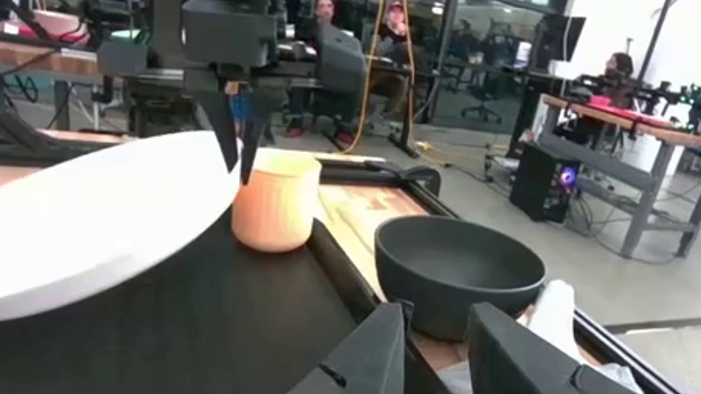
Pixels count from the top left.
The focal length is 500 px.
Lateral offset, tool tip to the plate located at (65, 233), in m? Left 0.293 m.
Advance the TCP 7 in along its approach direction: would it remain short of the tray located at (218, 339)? Yes.
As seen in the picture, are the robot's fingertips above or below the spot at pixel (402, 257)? Below.
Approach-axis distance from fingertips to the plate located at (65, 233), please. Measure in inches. 11.9 in.
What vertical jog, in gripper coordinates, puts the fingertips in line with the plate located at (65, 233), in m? Down 0.083 m.
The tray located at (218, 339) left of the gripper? Yes.
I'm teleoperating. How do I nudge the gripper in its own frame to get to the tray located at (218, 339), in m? Left 0.147 m, then down 0.144 m, then forward 0.234 m.
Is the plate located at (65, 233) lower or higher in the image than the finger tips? Higher.
